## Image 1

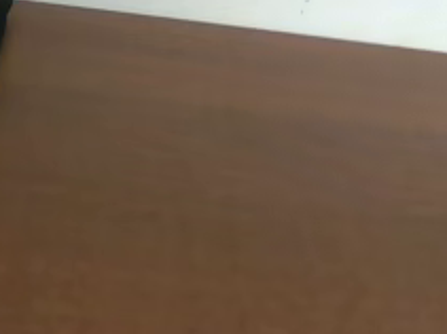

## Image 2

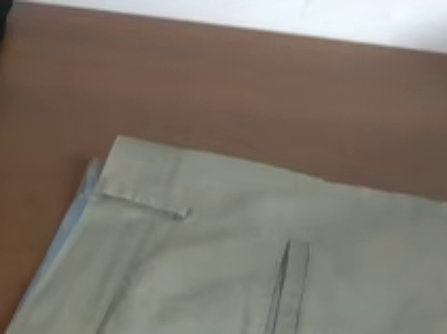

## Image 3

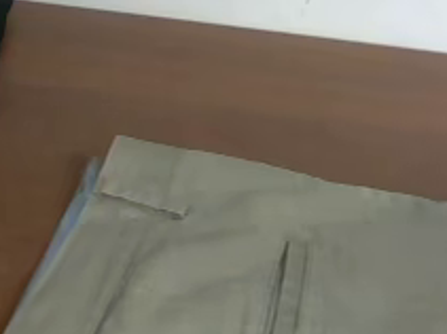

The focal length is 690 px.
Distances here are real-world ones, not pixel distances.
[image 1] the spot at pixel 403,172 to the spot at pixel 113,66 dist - 224 millimeters
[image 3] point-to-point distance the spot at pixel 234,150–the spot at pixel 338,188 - 69 millimeters
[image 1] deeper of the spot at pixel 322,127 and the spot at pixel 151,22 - the spot at pixel 151,22
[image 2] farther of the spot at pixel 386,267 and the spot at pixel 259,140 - the spot at pixel 259,140
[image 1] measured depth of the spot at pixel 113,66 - 527 millimeters
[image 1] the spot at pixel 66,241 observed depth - 356 millimeters
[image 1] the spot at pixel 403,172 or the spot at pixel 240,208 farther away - the spot at pixel 403,172
